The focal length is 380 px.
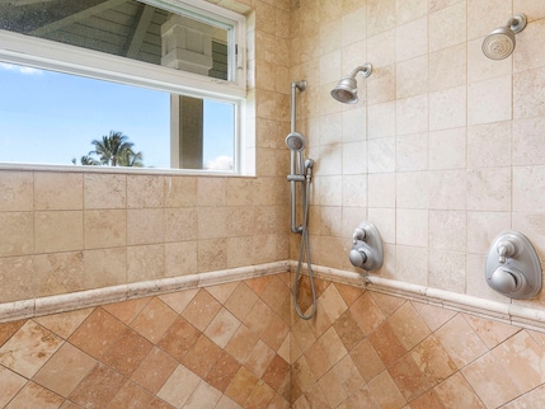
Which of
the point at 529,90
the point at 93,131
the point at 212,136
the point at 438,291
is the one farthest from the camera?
the point at 212,136

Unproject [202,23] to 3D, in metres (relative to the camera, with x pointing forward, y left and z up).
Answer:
(1.88, 0.34, 0.90)

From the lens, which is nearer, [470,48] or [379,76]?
[470,48]

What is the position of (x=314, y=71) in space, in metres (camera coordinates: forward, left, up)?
(1.86, -0.21, 0.67)

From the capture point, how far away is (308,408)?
6.23 feet

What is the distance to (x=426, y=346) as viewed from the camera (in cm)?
141

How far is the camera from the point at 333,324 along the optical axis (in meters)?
1.78

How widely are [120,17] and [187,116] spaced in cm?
48

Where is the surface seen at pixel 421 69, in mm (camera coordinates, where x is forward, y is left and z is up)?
(1404, -580, 526)

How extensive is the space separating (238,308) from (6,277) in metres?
0.90

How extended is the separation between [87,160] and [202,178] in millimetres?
456

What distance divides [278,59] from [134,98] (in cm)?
76

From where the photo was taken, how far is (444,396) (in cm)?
136

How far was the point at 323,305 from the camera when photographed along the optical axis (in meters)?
1.83

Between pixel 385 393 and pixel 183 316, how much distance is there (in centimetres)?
92

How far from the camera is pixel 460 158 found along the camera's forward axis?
4.23ft

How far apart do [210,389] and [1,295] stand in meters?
0.91

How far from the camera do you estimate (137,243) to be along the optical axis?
158 centimetres

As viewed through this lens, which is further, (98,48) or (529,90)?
(98,48)

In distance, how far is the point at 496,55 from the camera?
105cm

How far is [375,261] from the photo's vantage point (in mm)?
1565

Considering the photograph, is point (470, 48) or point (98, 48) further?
point (98, 48)

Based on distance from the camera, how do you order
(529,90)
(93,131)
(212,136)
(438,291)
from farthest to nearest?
(212,136) > (93,131) > (438,291) > (529,90)
